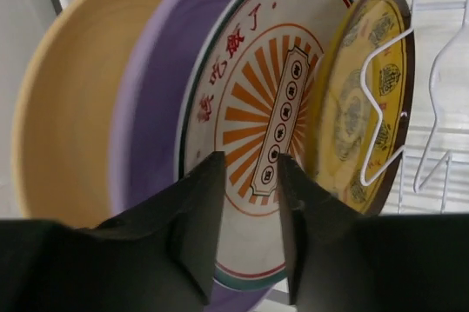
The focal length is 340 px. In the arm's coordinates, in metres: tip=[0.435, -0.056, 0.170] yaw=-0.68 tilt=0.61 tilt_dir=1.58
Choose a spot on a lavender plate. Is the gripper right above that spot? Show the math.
Lavender plate: at (150, 95)
Where the gripper would land: (294, 108)
Error right in the image ≈ -0.025 m
Error up in the image ≈ 0.035 m
Image right, in the arm's axes = (cos(yaw), sin(yaw)) = (cos(-0.68), sin(-0.68)) = (0.778, -0.629)
Image up, in the arm's axes = (-sin(yaw), cos(yaw)) = (0.629, 0.778)
Move = error right * image right + error up * image up = -0.025 * (0.778, -0.629) + 0.035 * (0.629, 0.778) = (0.003, 0.043) m
Goal = tip + move = (0.435, -0.056) + (0.003, 0.043) = (0.438, -0.013) m
Length of the move = sqrt(0.003^2 + 0.043^2) = 0.043 m
Lined up (within 0.02 m)? 0.043 >= 0.02, so no
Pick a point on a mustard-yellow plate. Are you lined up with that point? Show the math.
Mustard-yellow plate: at (387, 75)
Where the gripper would land: (294, 108)
Error right in the image ≈ 0.046 m
Error up in the image ≈ 0.010 m
Image right, in the arm's axes = (cos(yaw), sin(yaw)) = (cos(-0.68), sin(-0.68)) = (0.778, -0.629)
Image up, in the arm's axes = (-sin(yaw), cos(yaw)) = (0.629, 0.778)
Move = error right * image right + error up * image up = 0.046 * (0.778, -0.629) + 0.010 * (0.629, 0.778) = (0.042, -0.021) m
Goal = tip + move = (0.435, -0.056) + (0.042, -0.021) = (0.477, -0.077) m
Length of the move = sqrt(0.042^2 + (-0.021)^2) = 0.047 m
Lined up (within 0.02 m)? 0.047 >= 0.02, so no
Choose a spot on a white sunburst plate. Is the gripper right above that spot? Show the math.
White sunburst plate: at (251, 83)
Where the gripper would land: (294, 108)
Error right in the image ≈ -0.014 m
Error up in the image ≈ 0.022 m
Image right, in the arm's axes = (cos(yaw), sin(yaw)) = (cos(-0.68), sin(-0.68)) = (0.778, -0.629)
Image up, in the arm's axes = (-sin(yaw), cos(yaw)) = (0.629, 0.778)
Move = error right * image right + error up * image up = -0.014 * (0.778, -0.629) + 0.022 * (0.629, 0.778) = (0.003, 0.026) m
Goal = tip + move = (0.435, -0.056) + (0.003, 0.026) = (0.438, -0.030) m
Length of the move = sqrt(0.003^2 + 0.026^2) = 0.026 m
Lined up (within 0.02 m)? 0.026 >= 0.02, so no
